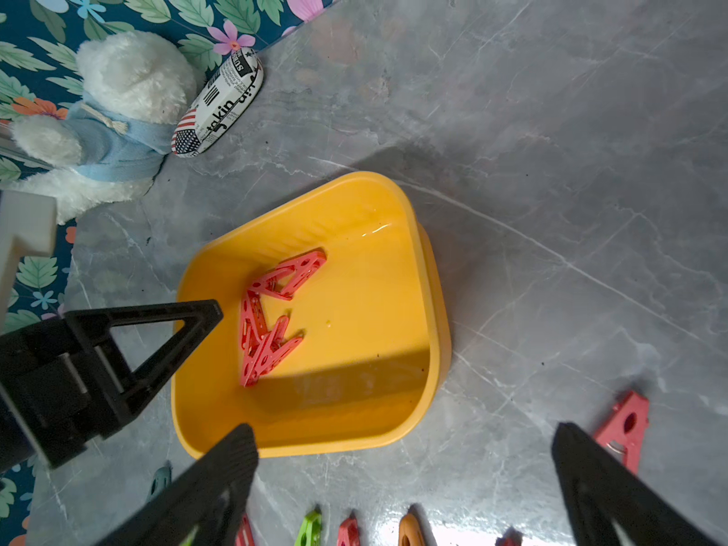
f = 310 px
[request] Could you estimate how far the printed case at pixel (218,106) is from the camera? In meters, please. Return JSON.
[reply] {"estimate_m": 0.370}
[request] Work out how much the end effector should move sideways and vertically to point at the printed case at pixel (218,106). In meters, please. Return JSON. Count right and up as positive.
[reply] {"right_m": -0.217, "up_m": 0.085}
